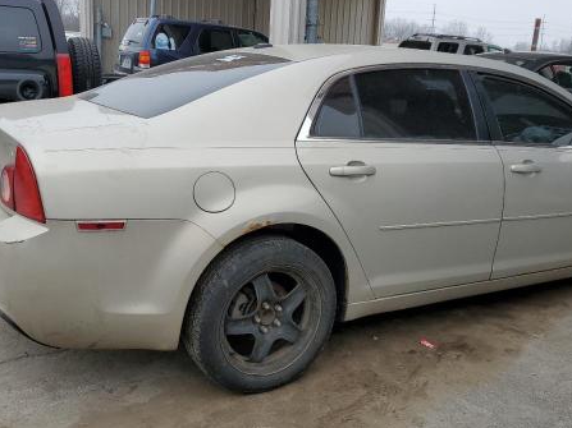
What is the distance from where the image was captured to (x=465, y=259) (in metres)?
3.54

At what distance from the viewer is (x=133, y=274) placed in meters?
2.65

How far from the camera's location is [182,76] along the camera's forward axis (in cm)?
344

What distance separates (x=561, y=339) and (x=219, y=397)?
6.48ft

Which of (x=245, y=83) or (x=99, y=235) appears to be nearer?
(x=99, y=235)

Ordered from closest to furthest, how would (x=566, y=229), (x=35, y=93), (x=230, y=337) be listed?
(x=230, y=337)
(x=566, y=229)
(x=35, y=93)

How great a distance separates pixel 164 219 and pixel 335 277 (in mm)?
972

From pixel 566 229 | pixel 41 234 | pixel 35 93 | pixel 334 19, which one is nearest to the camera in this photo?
pixel 41 234

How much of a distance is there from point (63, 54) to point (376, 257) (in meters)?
4.40

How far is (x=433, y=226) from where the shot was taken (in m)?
3.35

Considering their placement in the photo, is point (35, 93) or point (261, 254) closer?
point (261, 254)

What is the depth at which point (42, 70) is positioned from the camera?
6335 mm

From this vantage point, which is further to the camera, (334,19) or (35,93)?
(334,19)

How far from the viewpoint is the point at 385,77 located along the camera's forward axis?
3.34 metres

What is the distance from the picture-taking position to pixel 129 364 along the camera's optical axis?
3.32 m

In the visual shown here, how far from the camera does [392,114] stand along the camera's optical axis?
331 centimetres

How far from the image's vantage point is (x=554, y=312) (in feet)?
13.5

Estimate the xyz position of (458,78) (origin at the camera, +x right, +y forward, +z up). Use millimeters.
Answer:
(926, 3569, 727)

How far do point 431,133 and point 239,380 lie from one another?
5.05ft

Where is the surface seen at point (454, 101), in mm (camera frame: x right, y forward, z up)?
(897, 3540, 598)

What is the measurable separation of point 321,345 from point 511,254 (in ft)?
4.24

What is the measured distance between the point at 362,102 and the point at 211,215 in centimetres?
99

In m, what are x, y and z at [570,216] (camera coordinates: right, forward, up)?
(1.67, 3.89, -0.02)
